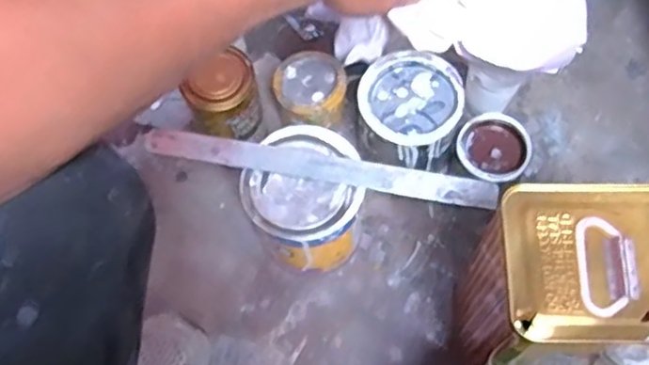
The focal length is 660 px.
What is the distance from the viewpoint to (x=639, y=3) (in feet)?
2.590

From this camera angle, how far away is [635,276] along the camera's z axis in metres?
0.415

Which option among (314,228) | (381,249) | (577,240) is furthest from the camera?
(381,249)

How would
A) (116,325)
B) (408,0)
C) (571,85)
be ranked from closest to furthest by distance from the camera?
(116,325) < (408,0) < (571,85)

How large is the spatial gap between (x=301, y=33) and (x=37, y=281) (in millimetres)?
561

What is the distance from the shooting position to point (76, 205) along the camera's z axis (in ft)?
0.934

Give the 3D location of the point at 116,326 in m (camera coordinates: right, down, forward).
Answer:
(-0.104, 0.072, 0.326)

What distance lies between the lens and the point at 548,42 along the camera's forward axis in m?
0.596

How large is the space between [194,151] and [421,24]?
22.8 cm

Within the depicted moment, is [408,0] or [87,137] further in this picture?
[408,0]

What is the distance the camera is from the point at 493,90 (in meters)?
0.688

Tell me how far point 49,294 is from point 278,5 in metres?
0.189

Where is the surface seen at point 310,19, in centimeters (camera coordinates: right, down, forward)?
(-1.7, -19.8, 79.3)

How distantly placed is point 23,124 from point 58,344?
108 mm

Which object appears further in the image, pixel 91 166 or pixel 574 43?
pixel 574 43

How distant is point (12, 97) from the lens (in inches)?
9.86

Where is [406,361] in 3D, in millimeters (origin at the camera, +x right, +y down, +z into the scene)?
(81, 176, 643)

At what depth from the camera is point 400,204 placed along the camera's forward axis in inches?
27.62

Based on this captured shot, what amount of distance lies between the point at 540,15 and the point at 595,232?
259 millimetres

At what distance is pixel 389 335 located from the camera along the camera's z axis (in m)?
0.654

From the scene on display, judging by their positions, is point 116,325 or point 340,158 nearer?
point 116,325

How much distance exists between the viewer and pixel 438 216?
0.695 m

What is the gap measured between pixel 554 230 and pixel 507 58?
21.5cm
